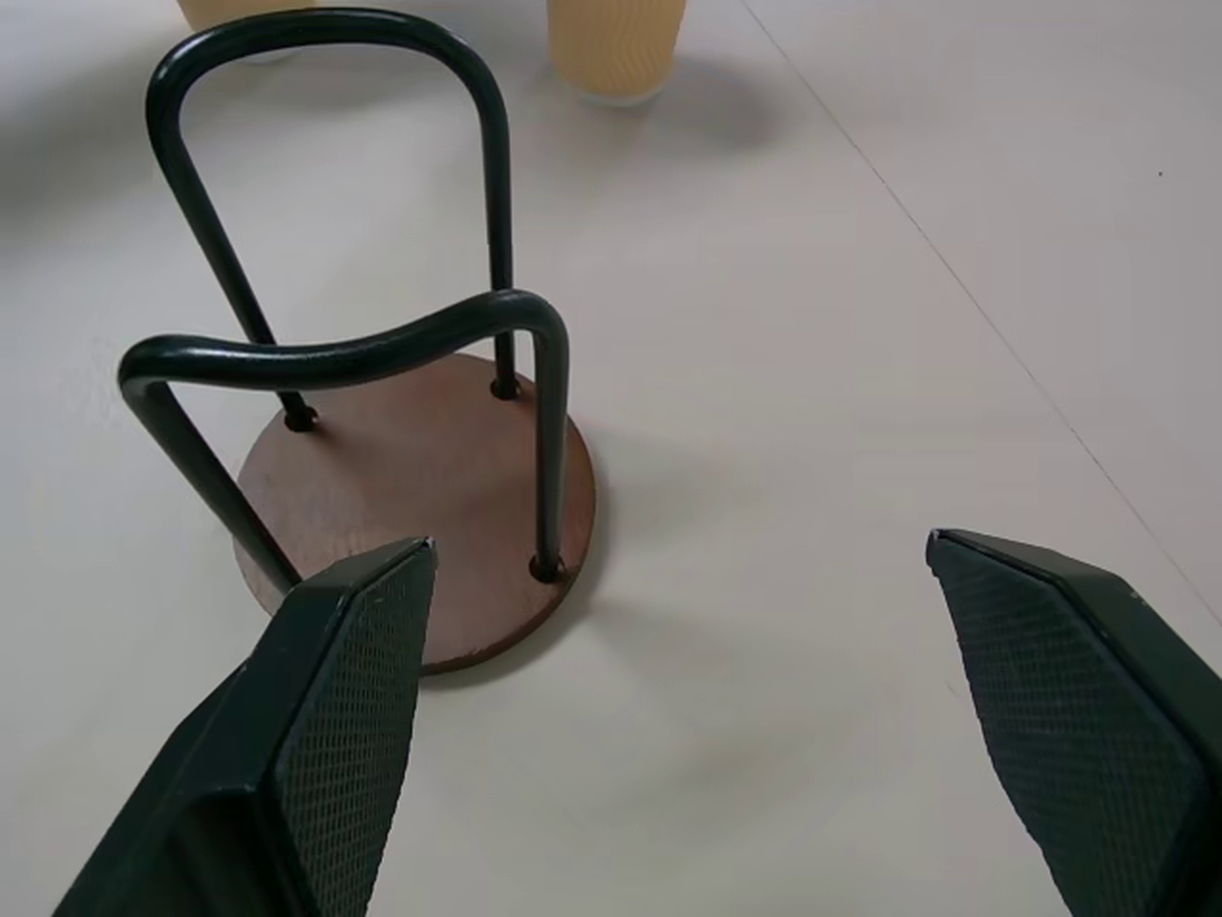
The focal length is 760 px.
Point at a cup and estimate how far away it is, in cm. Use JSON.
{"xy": [613, 46], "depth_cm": 32.0}
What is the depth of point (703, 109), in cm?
34.9
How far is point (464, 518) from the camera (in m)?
0.220
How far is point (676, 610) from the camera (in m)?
0.216
